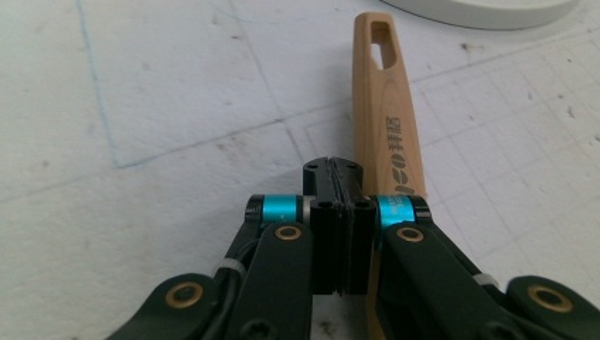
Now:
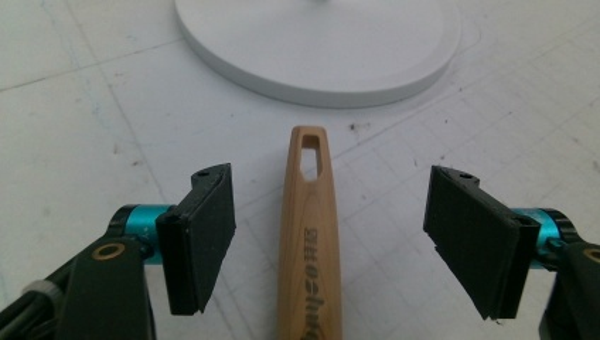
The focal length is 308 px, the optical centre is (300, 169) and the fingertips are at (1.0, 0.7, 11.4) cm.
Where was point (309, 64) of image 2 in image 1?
out of view
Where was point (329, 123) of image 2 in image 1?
[438, 37]
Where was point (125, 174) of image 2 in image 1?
[224, 46]
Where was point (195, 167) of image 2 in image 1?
[297, 54]
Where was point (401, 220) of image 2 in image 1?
[509, 148]
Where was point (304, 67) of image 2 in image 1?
out of view
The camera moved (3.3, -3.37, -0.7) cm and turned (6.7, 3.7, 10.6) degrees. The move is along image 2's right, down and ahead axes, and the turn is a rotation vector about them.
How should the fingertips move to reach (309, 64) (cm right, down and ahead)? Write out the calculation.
Same point in image 1: out of view, so can't triangulate
Depth by eye ~ 18.6 cm
Right of the camera = (x - centre x) * depth / focal length = (309 - 300) * 18.6 / 308 = 0.5 cm
Down from the camera = (y - centre y) * depth / focal length = (64 - 169) * 18.6 / 308 = -6.3 cm
Offset = (right, down, depth) - fingertips = (0.5, -6.3, 18.6) - (1.0, 0.7, 11.4) = (-0.5, -7.0, 7.2) cm
Between the fingers? no
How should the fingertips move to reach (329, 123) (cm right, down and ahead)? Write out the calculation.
Same point in image 1: (438, 37)
Lens distortion: small
Without the rotation = (438, 37) rotated by (-6.7, -3.7, -10.6) degrees = (388, 61)
Shift in y = 61 - 123 = -62 px
Pixels from centre = 61 - 169 = -108 px
Depth = (focal length * move down - pixels from centre * move ahead) / shift = (308 * (-3.37) - (-108) * (-0.7)) / (-62) = (-1037.96 - 75.6) / (-62) = -1113.56 / (-62) = 18.0 cm
Right of the camera = (x - centre x) * depth / focal length = (329 - 300) * 18.0 / 308 = 1.7 cm
Down from the camera = (y - centre y) * depth / focal length = (123 - 169) * 18.0 / 308 = -2.7 cm
Offset = (right, down, depth) - fingertips = (1.7, -2.7, 18.0) - (1.0, 0.7, 11.4) = (0.7, -3.4, 6.6) cm
Between the fingers? no
